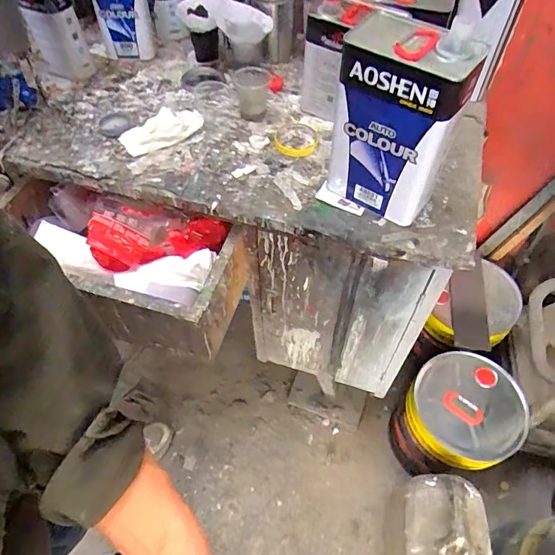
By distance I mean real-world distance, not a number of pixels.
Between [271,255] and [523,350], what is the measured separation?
0.970 m

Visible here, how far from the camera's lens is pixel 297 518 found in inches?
47.06

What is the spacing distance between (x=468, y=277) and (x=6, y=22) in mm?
1124

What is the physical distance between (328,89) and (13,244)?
2.163ft

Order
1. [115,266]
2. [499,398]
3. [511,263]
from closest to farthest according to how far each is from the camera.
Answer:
[115,266] < [499,398] < [511,263]

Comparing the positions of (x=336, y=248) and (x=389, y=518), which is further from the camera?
(x=389, y=518)

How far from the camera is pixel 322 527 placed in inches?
46.55

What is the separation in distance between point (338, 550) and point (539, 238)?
1006 millimetres

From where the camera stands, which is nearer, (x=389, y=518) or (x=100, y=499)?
(x=100, y=499)

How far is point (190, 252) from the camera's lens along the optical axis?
0.824 metres

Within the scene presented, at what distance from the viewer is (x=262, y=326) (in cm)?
111.6

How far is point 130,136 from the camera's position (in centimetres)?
81.5

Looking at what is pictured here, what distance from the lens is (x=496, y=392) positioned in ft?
3.459

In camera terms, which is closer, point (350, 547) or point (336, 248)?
point (336, 248)

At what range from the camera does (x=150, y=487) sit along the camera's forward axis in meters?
0.314

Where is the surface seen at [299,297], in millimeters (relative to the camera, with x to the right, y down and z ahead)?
(49, 44, 937)

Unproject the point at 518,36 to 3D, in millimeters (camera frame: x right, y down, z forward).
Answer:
(449, -449, 795)

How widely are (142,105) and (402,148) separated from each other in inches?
22.28

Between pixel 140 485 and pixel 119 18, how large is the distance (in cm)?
95.3

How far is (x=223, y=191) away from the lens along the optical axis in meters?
0.757

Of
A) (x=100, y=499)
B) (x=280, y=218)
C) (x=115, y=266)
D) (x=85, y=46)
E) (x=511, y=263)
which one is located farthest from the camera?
(x=511, y=263)

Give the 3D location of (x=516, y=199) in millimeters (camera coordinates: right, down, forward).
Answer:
(613, -201, 1095)

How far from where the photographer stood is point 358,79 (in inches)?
22.42
